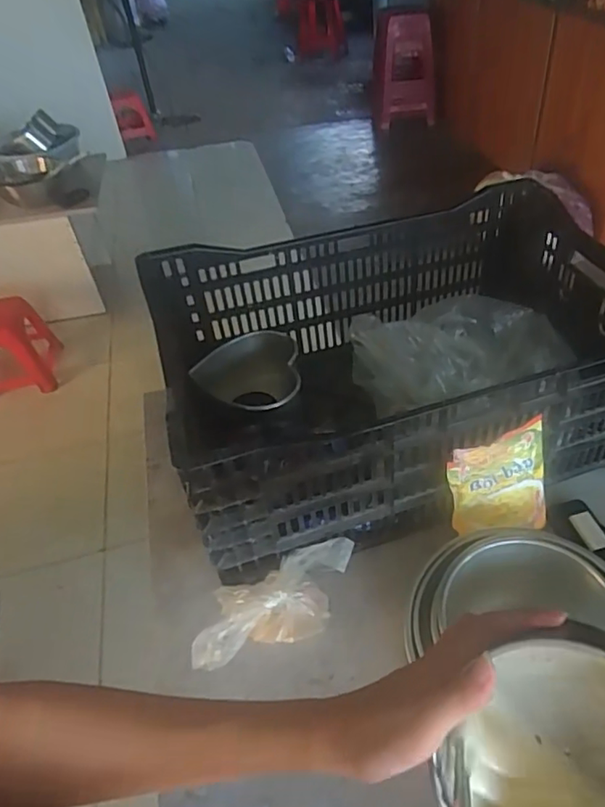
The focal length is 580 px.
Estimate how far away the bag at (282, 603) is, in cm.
60.3
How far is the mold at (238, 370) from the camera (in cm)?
82.8
